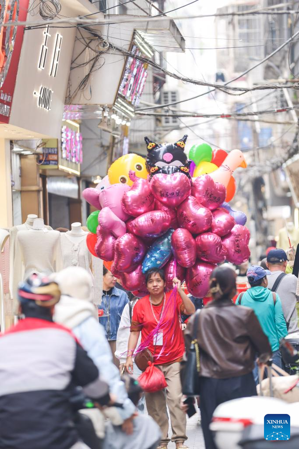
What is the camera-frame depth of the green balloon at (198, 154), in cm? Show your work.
Opposite edges: (188, 154), (212, 154)
Physical size across the line of sight ≈ 29.9 cm
Apparent size = 212 − 188 = 24 px
Focal length ≈ 1330 px
Depth = focal length × physical size ÷ apparent size = 1330 × 29.9 ÷ 24 = 1657.0 cm
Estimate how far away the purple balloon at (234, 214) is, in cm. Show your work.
Opposite edges: (221, 206), (246, 222)
Physical size across the line of sight ≈ 37.1 cm
Apparent size = √((246 − 221)² + (222 − 206)²) = 30 px
Depth = focal length × physical size ÷ apparent size = 1330 × 37.1 ÷ 30 = 1644.8 cm
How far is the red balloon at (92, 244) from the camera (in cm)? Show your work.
Opposite edges: (91, 233), (92, 255)
Physical size across the line of sight ≈ 27.7 cm
Apparent size = √((92 − 91)² + (255 − 233)²) = 22 px
Depth = focal length × physical size ÷ apparent size = 1330 × 27.7 ÷ 22 = 1674.6 cm
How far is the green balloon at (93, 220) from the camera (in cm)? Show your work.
Opposite edges: (96, 210), (91, 233)
Physical size across the line of sight ≈ 28.2 cm
Apparent size = √((96 − 91)² + (233 − 210)²) = 24 px
Depth = focal length × physical size ÷ apparent size = 1330 × 28.2 ÷ 24 = 1562.8 cm
